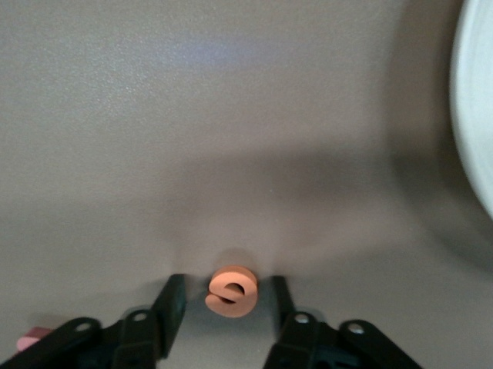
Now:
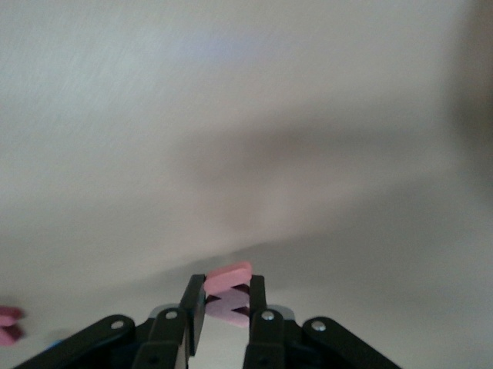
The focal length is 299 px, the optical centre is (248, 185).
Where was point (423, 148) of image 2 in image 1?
[343, 165]
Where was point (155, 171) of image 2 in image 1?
[24, 159]
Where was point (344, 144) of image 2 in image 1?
[247, 150]
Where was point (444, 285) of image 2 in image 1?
hidden
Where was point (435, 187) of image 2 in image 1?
[358, 214]
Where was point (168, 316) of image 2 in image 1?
on the gripper
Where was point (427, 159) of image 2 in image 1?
[349, 179]
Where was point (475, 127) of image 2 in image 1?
[407, 146]
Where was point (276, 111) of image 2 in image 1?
[167, 102]
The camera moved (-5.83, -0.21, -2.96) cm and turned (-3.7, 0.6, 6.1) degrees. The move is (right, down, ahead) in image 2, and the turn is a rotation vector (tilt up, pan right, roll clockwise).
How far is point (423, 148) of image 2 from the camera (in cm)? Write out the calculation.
In image 1: (343, 165)
Lens distortion: small
Corrected for the turn = (343, 165) rotated by (3.7, -0.6, -6.1) degrees = (337, 136)
Disparity in x = 337 - 423 = -86 px
Pixels from centre = 337 - 248 = 89 px
Depth = (focal length · move right - pixels from centre · move ahead) / disparity = (299 · (-5.83) - 89 · (-2.96)) / (-86) = (-1743.17 - (-263.44)) / (-86) = -1479.73 / (-86) = 17.2 cm
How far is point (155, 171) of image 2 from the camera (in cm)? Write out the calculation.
In image 1: (24, 159)
Lens distortion: small
Corrected for the turn = (24, 159) rotated by (3.7, -0.6, -6.1) degrees = (15, 164)
Disparity in x = 15 - 155 = -140 px
Pixels from centre = 15 - 248 = -233 px
Depth = (focal length · move right - pixels from centre · move ahead) / disparity = (299 · (-5.83) - (-233) · (-2.96)) / (-140) = (-1743.17 - 689.68) / (-140) = -2432.85 / (-140) = 17.4 cm
